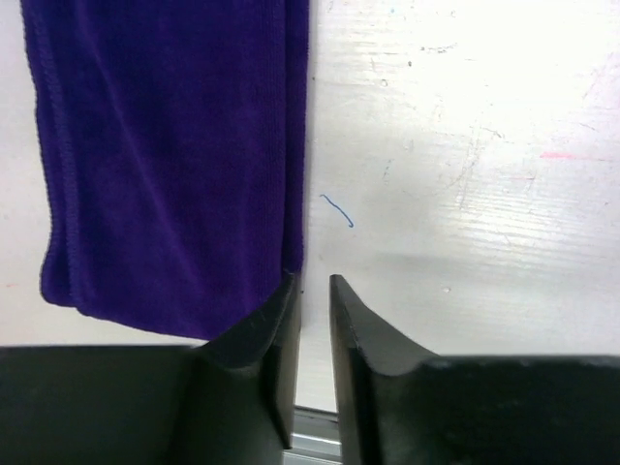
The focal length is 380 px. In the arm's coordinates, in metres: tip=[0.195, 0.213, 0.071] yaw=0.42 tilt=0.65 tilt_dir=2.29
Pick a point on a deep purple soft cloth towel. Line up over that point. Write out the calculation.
Deep purple soft cloth towel: at (170, 102)
Going straight down, the gripper lands at: (340, 242)
Offset right in the image ~ -0.086 m
Offset up in the image ~ 0.073 m
Image right, in the arm's axes = (cos(yaw), sin(yaw)) = (cos(0.42), sin(0.42)) = (0.913, 0.408)
Image up, in the arm's axes = (-sin(yaw), cos(yaw)) = (-0.408, 0.913)
Move = offset right * image right + offset up * image up = -0.086 * (0.913, 0.408) + 0.073 * (-0.408, 0.913) = (-0.108, 0.032) m
Goal = tip + move = (0.195, 0.213) + (-0.108, 0.032) = (0.087, 0.245) m
Distance to move = sqrt((-0.108)**2 + 0.032**2) = 0.113 m
Lined up before moving (within 0.02 m)? 0.113 >= 0.02, so no
